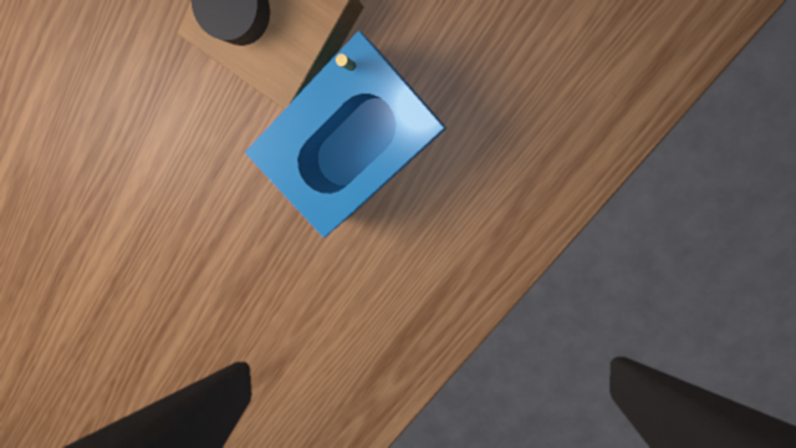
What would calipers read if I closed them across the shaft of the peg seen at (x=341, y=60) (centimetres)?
0.5
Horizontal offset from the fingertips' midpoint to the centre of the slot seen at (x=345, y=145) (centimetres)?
8.0
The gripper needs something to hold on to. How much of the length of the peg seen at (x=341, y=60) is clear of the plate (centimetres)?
1.6
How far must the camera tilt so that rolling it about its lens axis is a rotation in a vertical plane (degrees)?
75
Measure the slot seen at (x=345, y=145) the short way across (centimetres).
2.8
